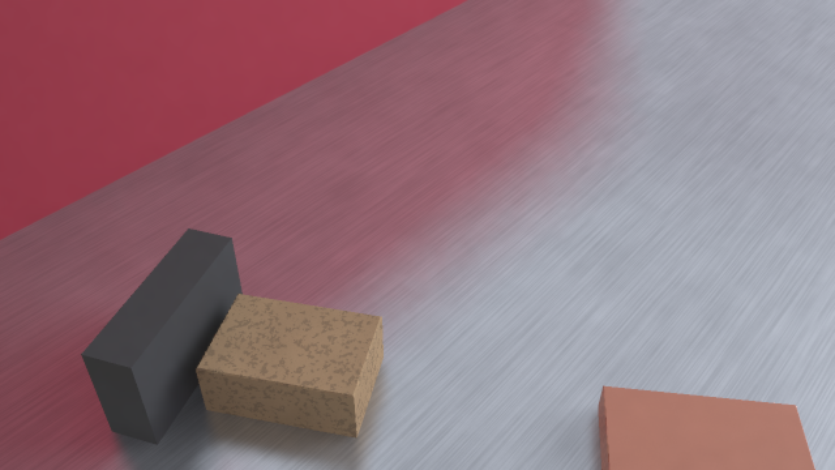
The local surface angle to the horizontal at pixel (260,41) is 90 degrees.
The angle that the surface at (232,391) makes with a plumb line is 0 degrees.
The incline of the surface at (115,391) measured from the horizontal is 90 degrees.
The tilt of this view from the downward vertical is 50 degrees.
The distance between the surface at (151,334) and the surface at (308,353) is 7.8 cm.
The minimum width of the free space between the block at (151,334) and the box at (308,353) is 0.8 cm.
